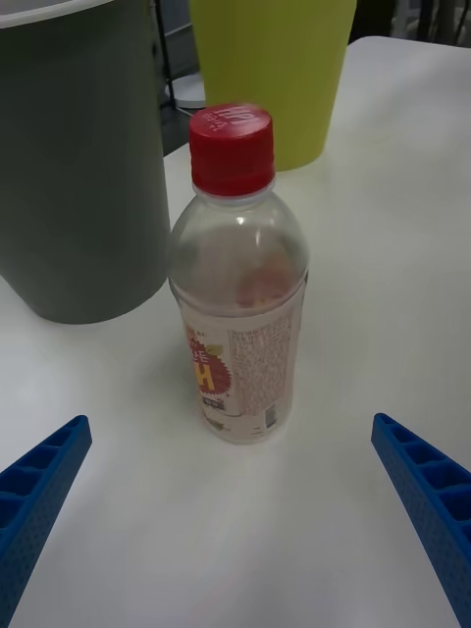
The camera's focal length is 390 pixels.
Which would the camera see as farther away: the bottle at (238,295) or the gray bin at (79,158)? The gray bin.
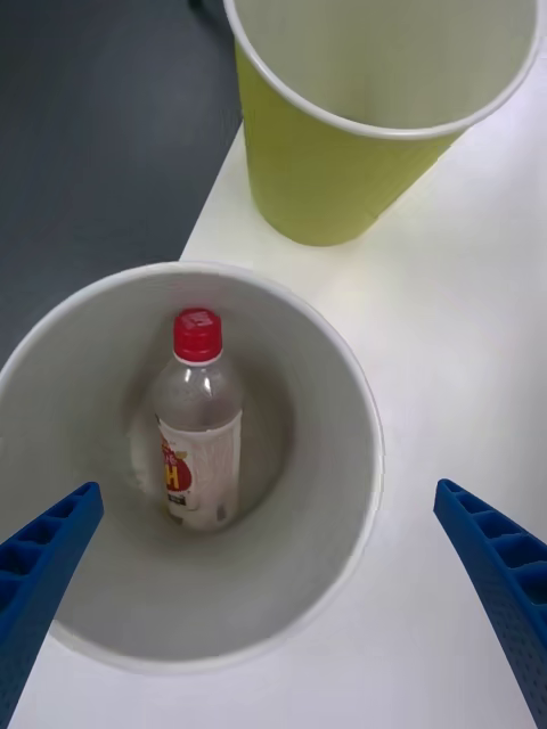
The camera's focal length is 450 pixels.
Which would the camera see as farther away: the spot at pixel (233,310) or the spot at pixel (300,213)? The spot at pixel (300,213).
